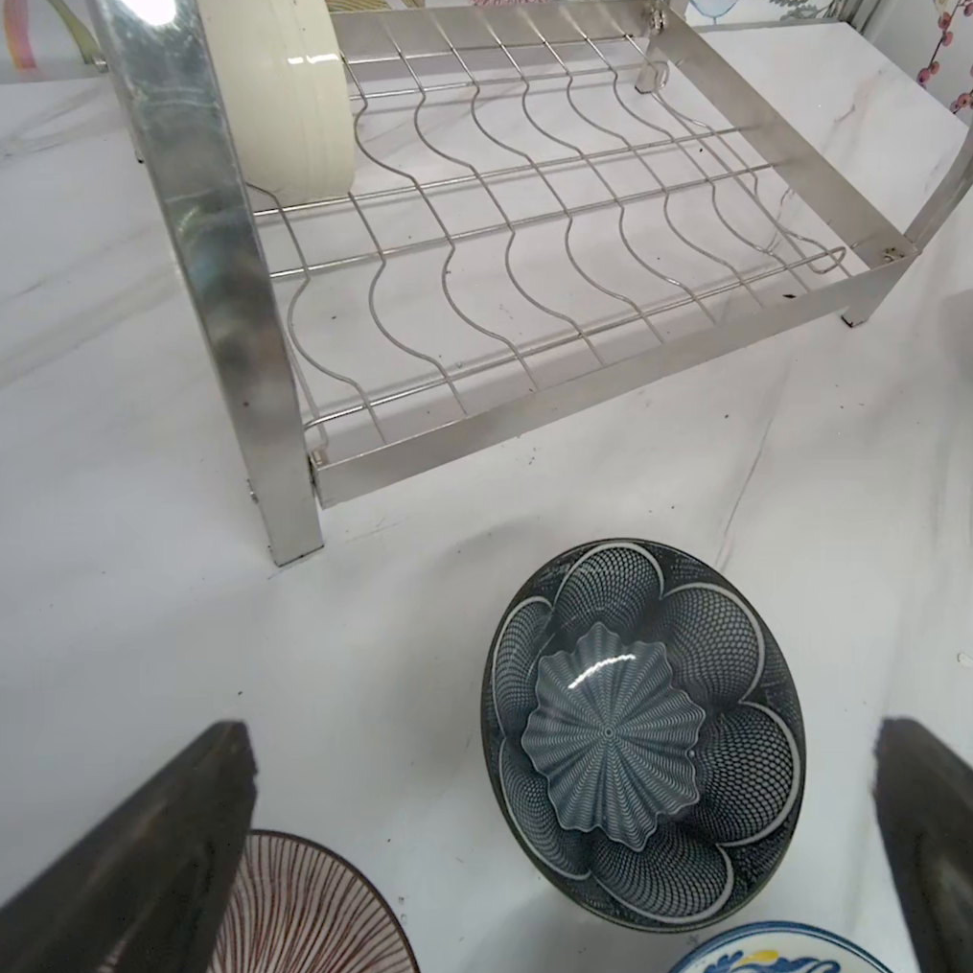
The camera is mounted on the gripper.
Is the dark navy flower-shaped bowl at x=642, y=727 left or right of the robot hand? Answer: Right.
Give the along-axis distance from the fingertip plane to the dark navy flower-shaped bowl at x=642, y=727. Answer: 11.5 centimeters.
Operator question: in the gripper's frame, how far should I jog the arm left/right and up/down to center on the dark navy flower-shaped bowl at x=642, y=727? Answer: Right by 3.3 centimeters, down by 14.2 centimeters.
